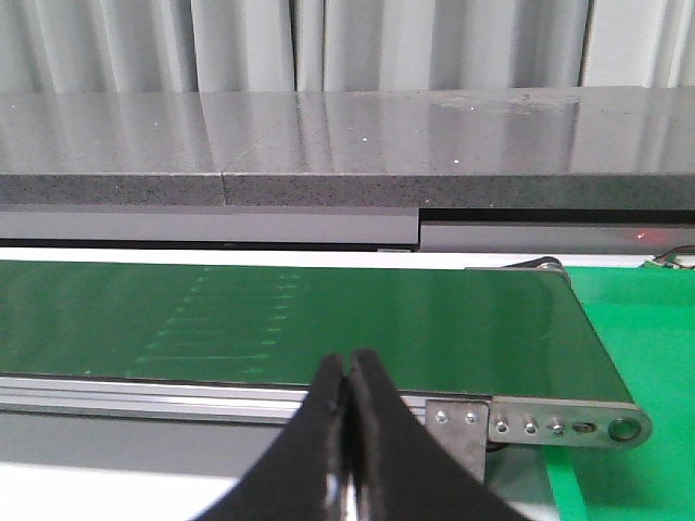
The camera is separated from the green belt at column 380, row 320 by 366 millimeters.
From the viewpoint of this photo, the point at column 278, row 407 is 308 millimeters away.
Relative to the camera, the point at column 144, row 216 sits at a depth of 647 millimeters.
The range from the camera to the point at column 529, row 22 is 1147 millimeters.
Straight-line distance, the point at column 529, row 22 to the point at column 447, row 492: 1255 millimeters.
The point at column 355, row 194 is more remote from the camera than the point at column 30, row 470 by 253 millimeters.
